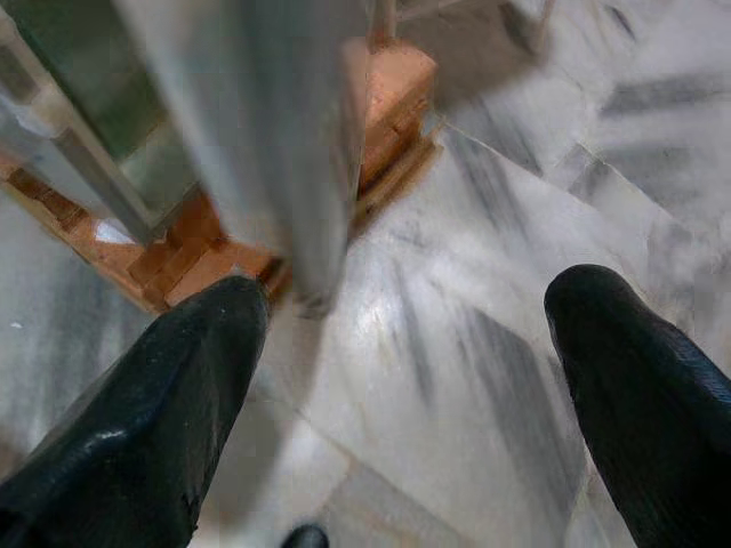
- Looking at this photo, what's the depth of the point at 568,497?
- Roughly 27.2 inches.
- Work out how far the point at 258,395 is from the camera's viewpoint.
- I'd say 27.4 inches.
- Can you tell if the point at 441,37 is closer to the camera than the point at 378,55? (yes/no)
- no
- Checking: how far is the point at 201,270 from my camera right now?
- Depth: 27.1 inches.
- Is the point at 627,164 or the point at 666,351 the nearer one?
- It's the point at 666,351.
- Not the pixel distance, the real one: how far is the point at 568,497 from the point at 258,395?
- 19.2 inches
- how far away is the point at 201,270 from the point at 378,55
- I'd say 16.8 inches.
